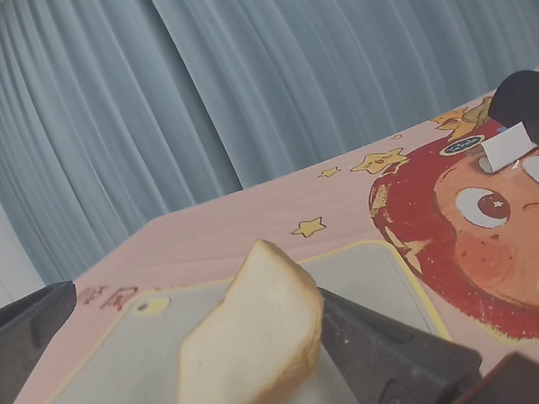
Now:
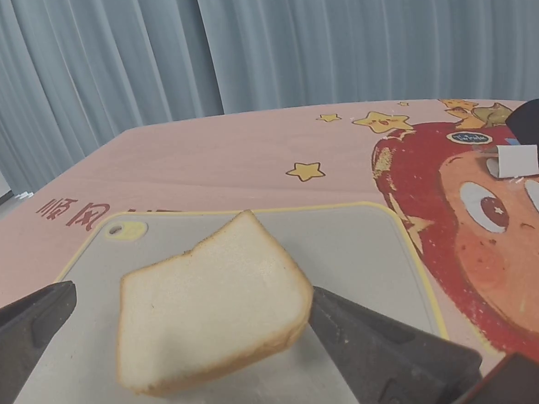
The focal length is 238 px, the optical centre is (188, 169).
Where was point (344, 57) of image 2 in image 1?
[341, 108]
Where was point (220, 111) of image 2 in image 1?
[238, 188]
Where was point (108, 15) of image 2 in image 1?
[123, 117]
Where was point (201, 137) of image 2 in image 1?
[217, 216]
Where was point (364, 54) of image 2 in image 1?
[359, 100]
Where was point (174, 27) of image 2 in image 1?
[183, 118]
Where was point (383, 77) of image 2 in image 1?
[382, 115]
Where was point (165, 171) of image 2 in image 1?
[186, 251]
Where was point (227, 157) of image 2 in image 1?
[240, 229]
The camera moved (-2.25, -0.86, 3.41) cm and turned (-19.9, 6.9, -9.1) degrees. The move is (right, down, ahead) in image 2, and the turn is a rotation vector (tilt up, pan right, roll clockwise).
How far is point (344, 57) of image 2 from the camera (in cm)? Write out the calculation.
Match in image 1: (341, 108)
Lens distortion: too large to triangulate
Depth ≈ 68.1 cm
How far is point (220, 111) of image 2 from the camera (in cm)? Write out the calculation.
Match in image 1: (238, 188)
Lens distortion: small
Without the rotation = (238, 188) rotated by (19.9, -6.9, 9.1) degrees = (213, 110)
Shift in x = 213 - 220 = -7 px, too small to triangulate
Depth ≈ 98.9 cm
